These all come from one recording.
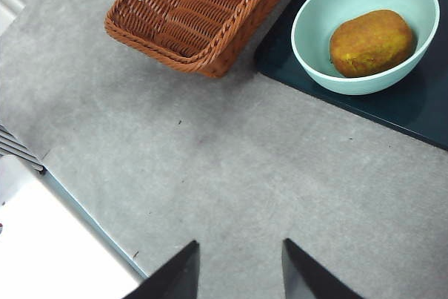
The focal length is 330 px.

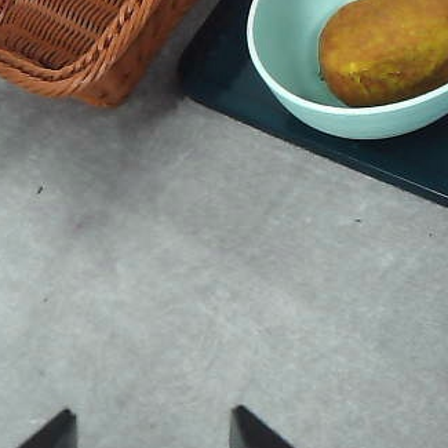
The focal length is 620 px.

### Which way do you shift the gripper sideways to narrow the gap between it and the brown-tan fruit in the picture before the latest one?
Right

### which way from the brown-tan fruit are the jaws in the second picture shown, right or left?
Left

